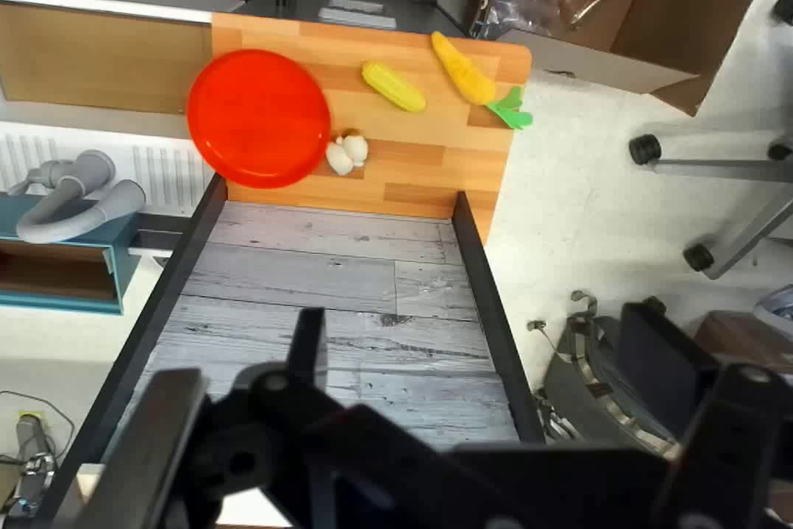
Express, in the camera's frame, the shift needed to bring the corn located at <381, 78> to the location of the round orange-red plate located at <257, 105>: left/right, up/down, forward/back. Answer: 161 mm to the left; 21 mm down; 41 mm forward
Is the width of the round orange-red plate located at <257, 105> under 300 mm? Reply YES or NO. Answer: YES
